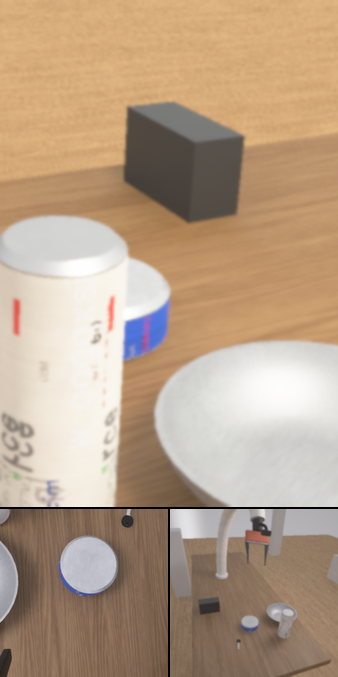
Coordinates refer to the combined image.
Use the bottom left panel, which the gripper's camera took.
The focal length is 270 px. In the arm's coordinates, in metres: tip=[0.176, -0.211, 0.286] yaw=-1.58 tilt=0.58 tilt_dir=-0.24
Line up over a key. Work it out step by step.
Key: pixel (127, 519)
Going straight down, the gripper lands at: (52, 644)
Offset right in the picture ≈ 0.121 m
Offset up in the picture ≈ 0.198 m
Picture right, in the arm's axes = (cos(yaw), sin(yaw)) = (cos(-1.58), sin(-1.58)) = (-0.009, -1.000)
Picture up, in the arm's axes = (-sin(yaw), cos(yaw)) = (1.000, -0.009)
Move = offset right * picture right + offset up * picture up = 0.121 * (-0.009, -1.000) + 0.198 * (1.000, -0.009) = (0.197, -0.123) m
New position = tip + move = (0.176, -0.211) + (0.197, -0.123) = (0.373, -0.334) m
Distance to move = sqrt(0.197^2 + (-0.123)^2) = 0.232 m
Lined up already (within 0.02 m)? 0.232 >= 0.02, so no
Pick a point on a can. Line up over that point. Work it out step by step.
Can: pixel (88, 566)
Going straight down, the gripper lands at: (52, 644)
Offset right in the picture ≈ 0.048 m
Offset up in the picture ≈ 0.111 m
Picture right, in the arm's axes = (cos(yaw), sin(yaw)) = (cos(-1.58), sin(-1.58)) = (-0.009, -1.000)
Picture up, in the arm's axes = (-sin(yaw), cos(yaw)) = (1.000, -0.009)
Move = offset right * picture right + offset up * picture up = 0.048 * (-0.009, -1.000) + 0.111 * (1.000, -0.009) = (0.111, -0.049) m
New position = tip + move = (0.176, -0.211) + (0.111, -0.049) = (0.287, -0.260) m
Distance to move = sqrt(0.111^2 + (-0.049)^2) = 0.121 m
Lined up already (within 0.02 m)? 0.121 >= 0.02, so no
